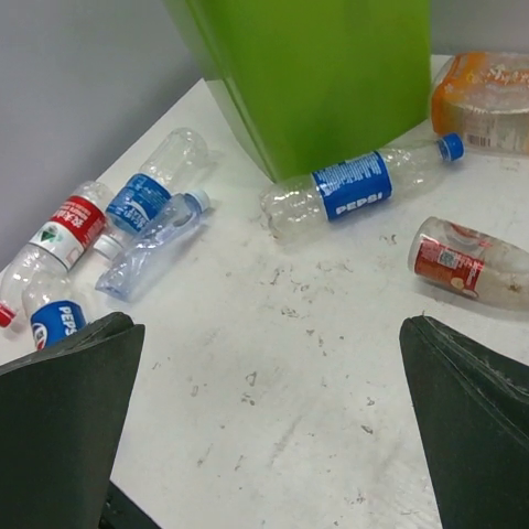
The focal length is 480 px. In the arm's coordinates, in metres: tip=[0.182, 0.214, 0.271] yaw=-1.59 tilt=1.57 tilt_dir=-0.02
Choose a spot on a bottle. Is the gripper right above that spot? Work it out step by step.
Bottle: pixel (487, 270)
Where the gripper would land: (392, 518)
Offset right in the picture ~ 0.111 m
Offset up in the picture ~ 0.169 m
Picture right, in the arm's axes = (cos(yaw), sin(yaw)) = (cos(-1.59), sin(-1.59)) = (-0.019, -1.000)
Picture up, in the arm's axes = (-sin(yaw), cos(yaw)) = (1.000, -0.019)
Move = offset right * picture right + offset up * picture up = 0.111 * (-0.019, -1.000) + 0.169 * (1.000, -0.019) = (0.167, -0.114) m
New position = tip + move = (0.182, 0.214) + (0.167, -0.114) = (0.349, 0.100) m
Distance to move = sqrt(0.167**2 + (-0.114)**2) = 0.202 m
Lined up (within 0.02 m)? 0.202 >= 0.02, so no
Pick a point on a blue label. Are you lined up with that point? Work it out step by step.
Blue label: pixel (355, 184)
Where the gripper would land: (392, 518)
Offset right in the picture ~ 0.013 m, after correcting for the viewing angle (in raw pixels, the point is left of the landing spot)
Offset up in the picture ~ 0.317 m
Picture right, in the arm's axes = (cos(yaw), sin(yaw)) = (cos(-1.59), sin(-1.59)) = (-0.019, -1.000)
Picture up, in the arm's axes = (-sin(yaw), cos(yaw)) = (1.000, -0.019)
Move = offset right * picture right + offset up * picture up = 0.013 * (-0.019, -1.000) + 0.317 * (1.000, -0.019) = (0.317, -0.019) m
New position = tip + move = (0.182, 0.214) + (0.317, -0.019) = (0.499, 0.195) m
Distance to move = sqrt(0.317**2 + (-0.019)**2) = 0.318 m
Lined up (within 0.02 m)? 0.318 >= 0.02, so no
